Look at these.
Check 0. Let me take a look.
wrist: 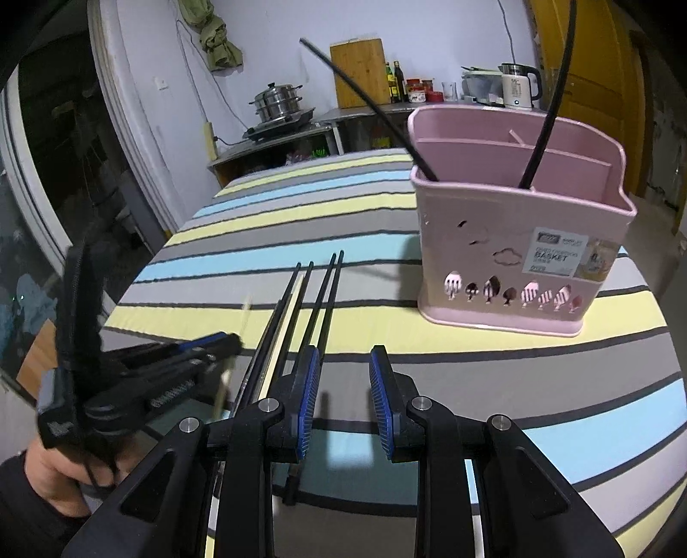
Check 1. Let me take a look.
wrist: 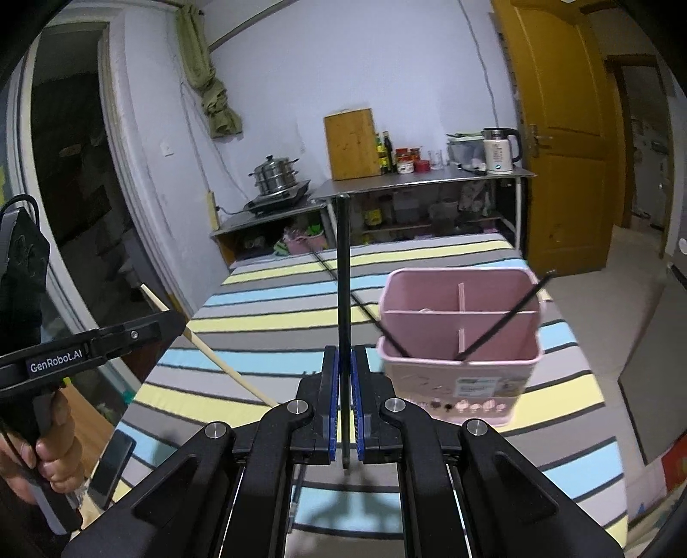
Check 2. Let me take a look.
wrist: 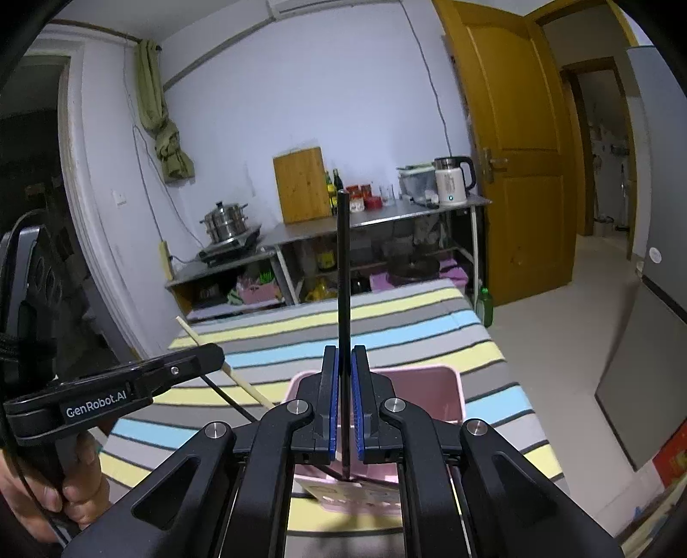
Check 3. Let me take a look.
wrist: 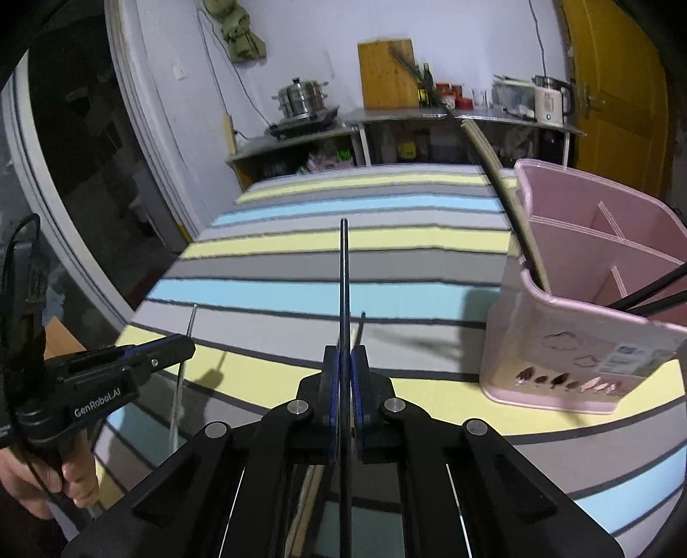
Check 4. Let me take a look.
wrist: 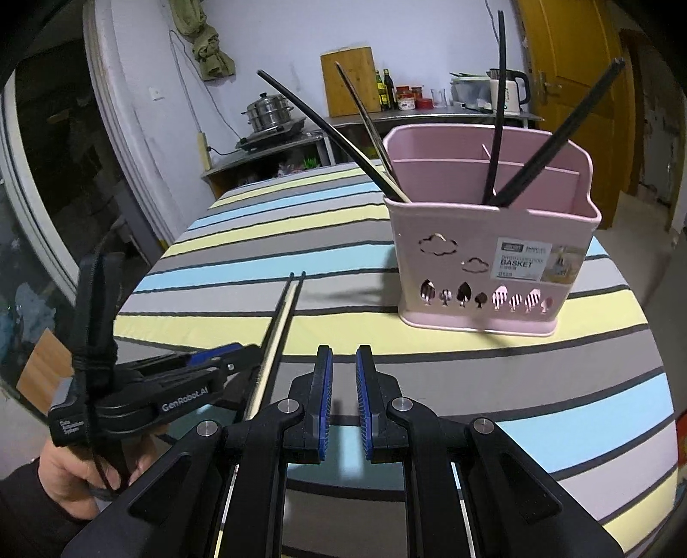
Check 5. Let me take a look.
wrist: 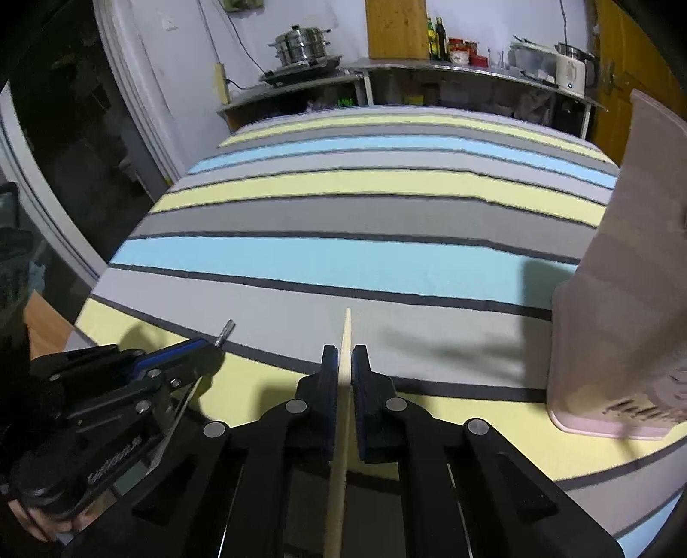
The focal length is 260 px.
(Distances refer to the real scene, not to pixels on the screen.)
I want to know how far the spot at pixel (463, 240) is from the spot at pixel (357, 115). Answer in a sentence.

The distance is about 33.8 centimeters.

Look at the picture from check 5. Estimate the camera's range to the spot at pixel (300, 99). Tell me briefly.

About 104.8 centimeters.

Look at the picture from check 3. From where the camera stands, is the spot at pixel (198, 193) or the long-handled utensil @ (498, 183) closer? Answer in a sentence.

The long-handled utensil @ (498, 183) is closest.

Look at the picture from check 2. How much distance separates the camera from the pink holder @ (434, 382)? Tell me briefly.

Depth: 20.9 centimeters.

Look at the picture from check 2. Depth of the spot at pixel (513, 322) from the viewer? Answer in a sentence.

The depth is 133.3 centimeters.

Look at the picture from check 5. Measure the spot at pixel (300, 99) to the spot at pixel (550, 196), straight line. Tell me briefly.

About 126.7 centimeters, straight-line.

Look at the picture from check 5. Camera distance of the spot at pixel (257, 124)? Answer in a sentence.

It's about 46.2 centimeters away.

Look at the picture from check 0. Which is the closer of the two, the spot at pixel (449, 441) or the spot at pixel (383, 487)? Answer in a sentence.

It looks like the spot at pixel (449, 441) is nearer.

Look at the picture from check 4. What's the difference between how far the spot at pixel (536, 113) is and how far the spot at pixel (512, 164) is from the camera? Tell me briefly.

Approximately 71.1 centimeters.

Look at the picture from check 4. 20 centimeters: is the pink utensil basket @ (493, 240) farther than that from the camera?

No.

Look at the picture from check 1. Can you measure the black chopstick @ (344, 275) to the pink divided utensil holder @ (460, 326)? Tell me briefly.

Close to 16.7 centimeters.

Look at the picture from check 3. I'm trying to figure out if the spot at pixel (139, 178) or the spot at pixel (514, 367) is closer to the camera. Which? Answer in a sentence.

Pretty sure it's the spot at pixel (514, 367).

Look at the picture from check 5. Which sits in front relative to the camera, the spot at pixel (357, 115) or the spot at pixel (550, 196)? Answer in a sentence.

That's the spot at pixel (550, 196).

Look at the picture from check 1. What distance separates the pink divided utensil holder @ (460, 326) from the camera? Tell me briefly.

Looks like 22.3 centimeters.

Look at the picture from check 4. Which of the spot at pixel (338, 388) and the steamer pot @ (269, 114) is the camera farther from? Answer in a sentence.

The steamer pot @ (269, 114) lies farther out.

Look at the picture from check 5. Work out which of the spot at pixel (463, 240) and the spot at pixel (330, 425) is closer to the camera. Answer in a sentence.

I'd say the spot at pixel (330, 425).

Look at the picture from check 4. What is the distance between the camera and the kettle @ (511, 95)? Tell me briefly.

Maybe 76.1 centimeters.

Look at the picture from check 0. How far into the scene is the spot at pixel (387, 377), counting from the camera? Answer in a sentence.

I'd estimate 9.5 centimeters.

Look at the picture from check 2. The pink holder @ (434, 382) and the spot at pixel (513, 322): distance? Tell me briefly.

Close to 147.4 centimeters.

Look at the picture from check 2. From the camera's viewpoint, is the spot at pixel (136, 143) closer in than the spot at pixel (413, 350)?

No.

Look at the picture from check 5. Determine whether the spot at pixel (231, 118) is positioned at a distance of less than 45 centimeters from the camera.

No.

